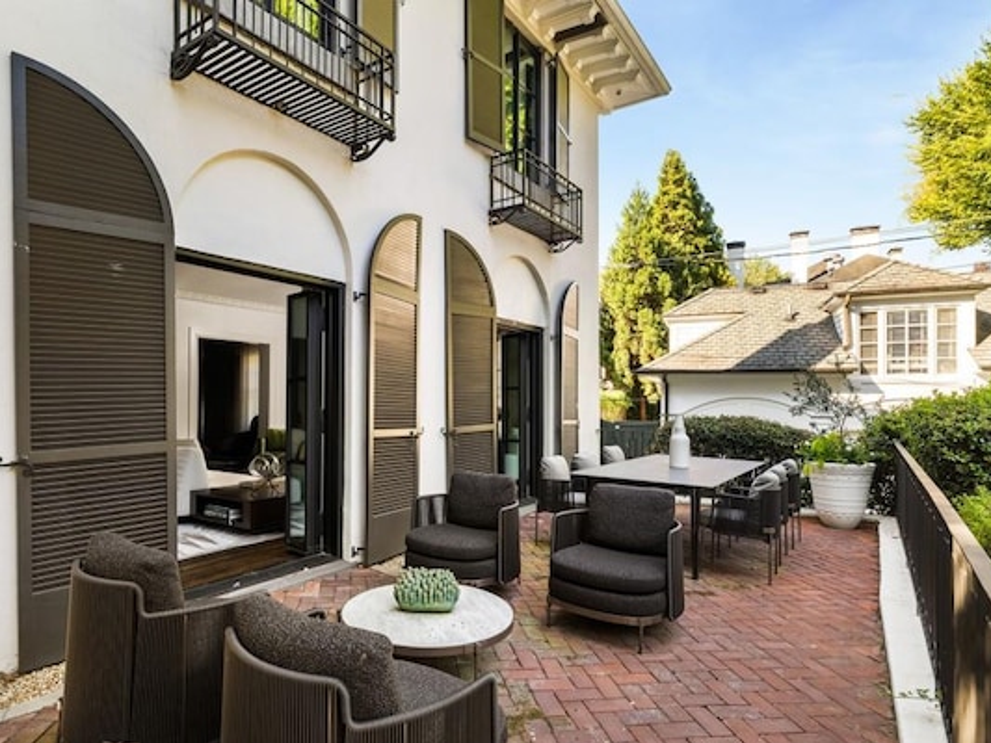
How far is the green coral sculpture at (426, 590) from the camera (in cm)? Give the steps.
Edges: (392, 590), (460, 590)
True size ≈ 34.6 cm
Size in pixels = 460 - 392 = 68 px
Focal length ≈ 600 px
Depth = focal length × true size / size in pixels = 600 × 34.6 / 68 = 305.3 cm
